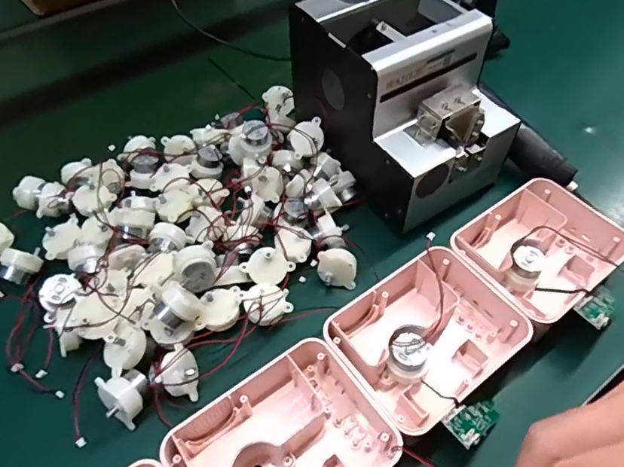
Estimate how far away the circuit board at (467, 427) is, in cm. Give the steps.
Opposite edges: (454, 437), (492, 401)
Physical span ~ 3.5 cm
Span in the image = sqrt((492 - 454)**2 + (437 - 401)**2) = 52 px
Focal length ~ 470 px
Depth = focal length * physical span / span in the image = 470 * 3.5 / 52 = 31.6 cm
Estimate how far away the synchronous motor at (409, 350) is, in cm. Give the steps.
Opposite edges: (409, 324), (409, 384)
Physical span ~ 4.3 cm
Span in the image = 384 - 324 = 60 px
Depth = focal length * physical span / span in the image = 470 * 4.3 / 60 = 33.7 cm
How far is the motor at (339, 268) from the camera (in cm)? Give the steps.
Opposite edges: (337, 248), (337, 286)
Physical span ~ 3.3 cm
Span in the image = 286 - 248 = 38 px
Depth = focal length * physical span / span in the image = 470 * 3.3 / 38 = 40.8 cm
